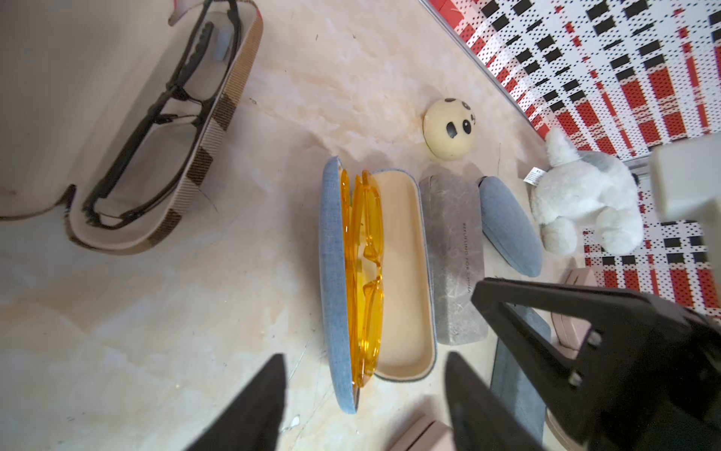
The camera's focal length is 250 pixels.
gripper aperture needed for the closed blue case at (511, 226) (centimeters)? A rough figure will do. 6cm.
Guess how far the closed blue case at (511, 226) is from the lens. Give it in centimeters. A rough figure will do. 32cm.
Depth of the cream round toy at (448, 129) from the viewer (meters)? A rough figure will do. 0.28m.
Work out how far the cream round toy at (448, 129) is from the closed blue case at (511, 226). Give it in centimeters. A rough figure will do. 14cm.
